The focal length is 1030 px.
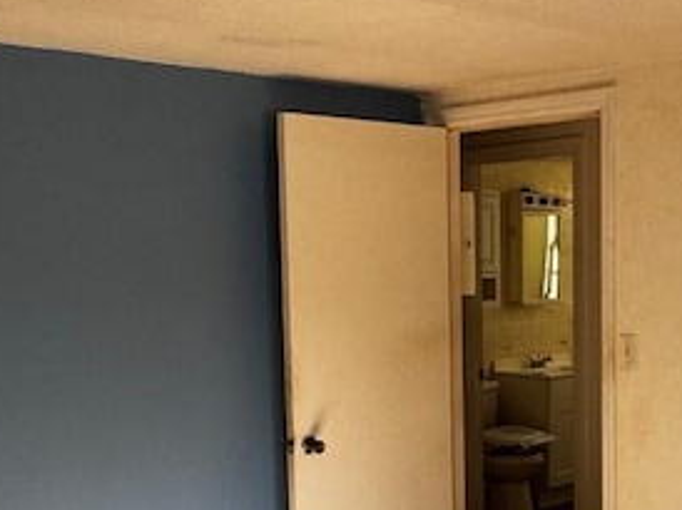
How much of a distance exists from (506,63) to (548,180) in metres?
3.09

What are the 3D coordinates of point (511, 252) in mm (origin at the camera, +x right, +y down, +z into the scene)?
(1009, -15, 6051)

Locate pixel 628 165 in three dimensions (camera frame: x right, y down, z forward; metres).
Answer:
(0.93, -0.29, 3.31)

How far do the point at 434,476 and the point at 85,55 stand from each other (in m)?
1.92

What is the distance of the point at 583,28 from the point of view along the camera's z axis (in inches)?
109

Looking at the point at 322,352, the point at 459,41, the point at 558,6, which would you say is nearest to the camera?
the point at 558,6

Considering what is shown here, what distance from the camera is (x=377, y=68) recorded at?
3.47 m

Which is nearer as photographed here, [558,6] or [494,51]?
[558,6]

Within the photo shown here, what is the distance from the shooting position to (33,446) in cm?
312

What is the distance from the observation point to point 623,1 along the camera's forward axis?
2.46m

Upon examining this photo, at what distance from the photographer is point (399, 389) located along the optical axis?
3.80 metres

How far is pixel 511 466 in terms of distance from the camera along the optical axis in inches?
211

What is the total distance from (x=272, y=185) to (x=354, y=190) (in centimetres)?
28

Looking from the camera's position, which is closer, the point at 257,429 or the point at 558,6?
the point at 558,6

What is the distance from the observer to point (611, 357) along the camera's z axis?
11.1 ft

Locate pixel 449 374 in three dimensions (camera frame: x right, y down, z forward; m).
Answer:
(0.42, 0.46, 3.96)

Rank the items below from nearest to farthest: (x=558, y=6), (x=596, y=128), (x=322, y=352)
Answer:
(x=558, y=6), (x=322, y=352), (x=596, y=128)

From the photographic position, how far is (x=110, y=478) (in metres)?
3.27

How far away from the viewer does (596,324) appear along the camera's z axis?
4.77 meters

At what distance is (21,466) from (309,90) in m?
1.59

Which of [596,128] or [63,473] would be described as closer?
[63,473]

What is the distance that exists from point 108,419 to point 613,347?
1.63m

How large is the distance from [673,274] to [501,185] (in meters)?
2.95
